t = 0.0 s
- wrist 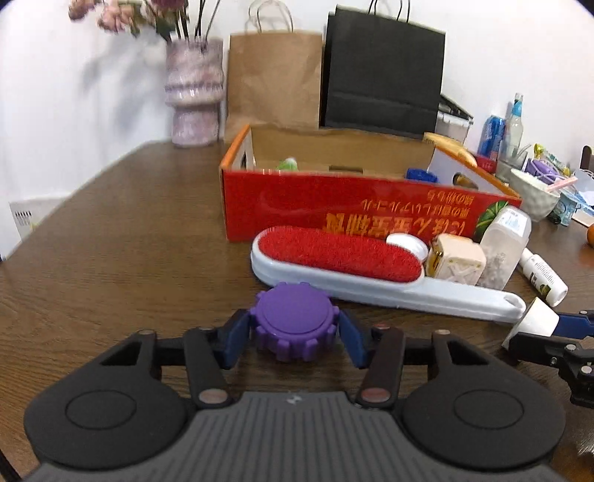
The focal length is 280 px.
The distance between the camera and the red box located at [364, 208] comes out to 23.3 cm.
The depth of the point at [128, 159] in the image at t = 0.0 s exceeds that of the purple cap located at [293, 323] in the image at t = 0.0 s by 32.5 cm.
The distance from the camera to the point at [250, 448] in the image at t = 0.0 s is 4.3 cm.
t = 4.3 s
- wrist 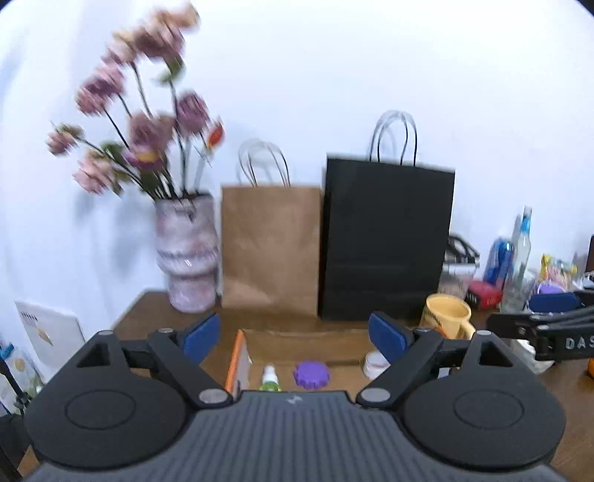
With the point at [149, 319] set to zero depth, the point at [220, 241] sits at 8.7 cm.
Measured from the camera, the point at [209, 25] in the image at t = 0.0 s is 47.1 cm away.
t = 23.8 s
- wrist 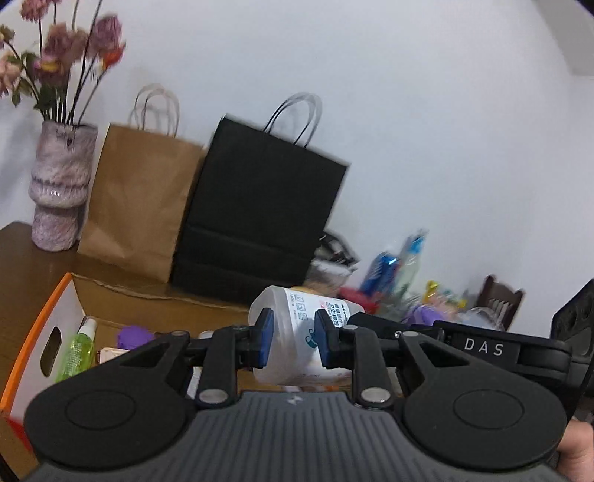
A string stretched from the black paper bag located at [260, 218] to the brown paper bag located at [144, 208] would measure 22.0 cm.
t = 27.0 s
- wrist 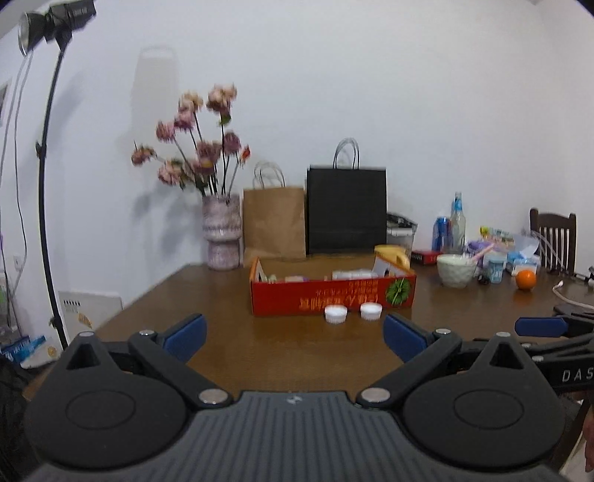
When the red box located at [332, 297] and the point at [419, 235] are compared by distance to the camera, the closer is the red box located at [332, 297].
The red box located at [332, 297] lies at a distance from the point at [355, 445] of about 47.6 cm.
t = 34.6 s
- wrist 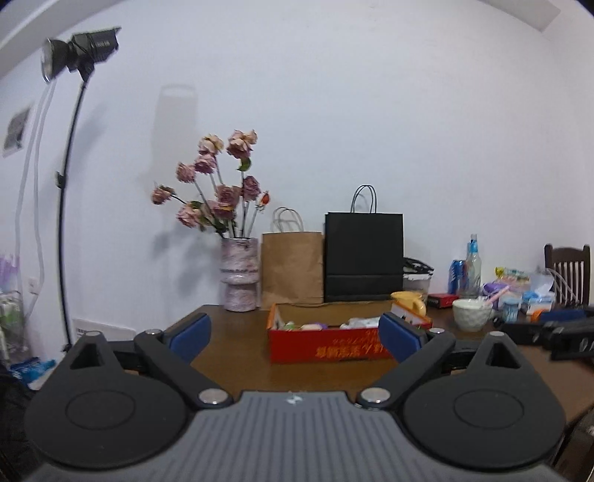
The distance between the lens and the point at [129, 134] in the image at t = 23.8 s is 42.3 cm.
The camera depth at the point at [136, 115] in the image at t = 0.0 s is 58.3 cm.
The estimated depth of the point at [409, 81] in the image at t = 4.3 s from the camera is 51.2 cm.
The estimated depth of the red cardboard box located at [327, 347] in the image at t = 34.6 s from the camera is 49.4 cm.
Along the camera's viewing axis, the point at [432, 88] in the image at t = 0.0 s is 47.9 cm out.
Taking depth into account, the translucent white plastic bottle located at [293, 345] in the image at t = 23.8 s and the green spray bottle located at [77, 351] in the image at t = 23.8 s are 25.9 cm apart.
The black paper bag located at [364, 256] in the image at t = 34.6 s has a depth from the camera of 86.6 cm.
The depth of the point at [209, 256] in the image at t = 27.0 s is 89.1 cm.
